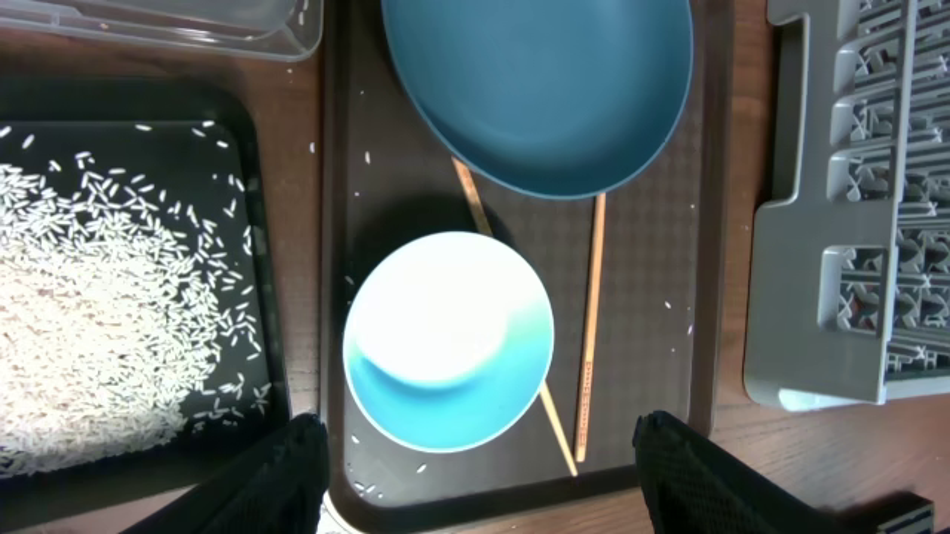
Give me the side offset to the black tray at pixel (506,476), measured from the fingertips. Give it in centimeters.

2.0 centimeters to the right, approximately.

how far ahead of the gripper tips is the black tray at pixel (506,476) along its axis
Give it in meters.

I'd say 0.161 meters.

